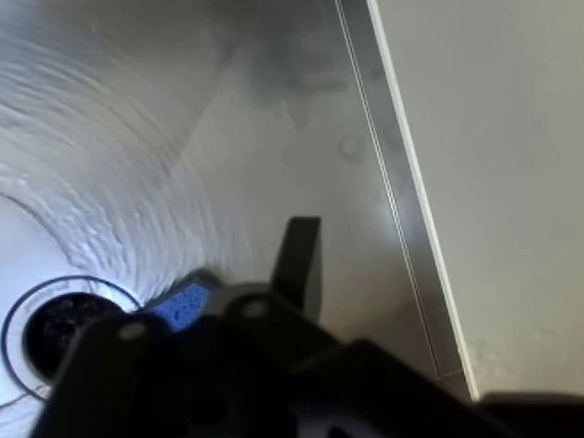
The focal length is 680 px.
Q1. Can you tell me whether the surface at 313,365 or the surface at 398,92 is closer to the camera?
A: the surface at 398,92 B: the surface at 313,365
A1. B

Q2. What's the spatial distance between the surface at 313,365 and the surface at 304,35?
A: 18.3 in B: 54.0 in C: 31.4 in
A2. A

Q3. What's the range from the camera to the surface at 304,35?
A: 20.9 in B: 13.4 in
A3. A

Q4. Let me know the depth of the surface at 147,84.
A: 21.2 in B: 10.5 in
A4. A

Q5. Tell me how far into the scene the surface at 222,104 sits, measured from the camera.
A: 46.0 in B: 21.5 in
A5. B

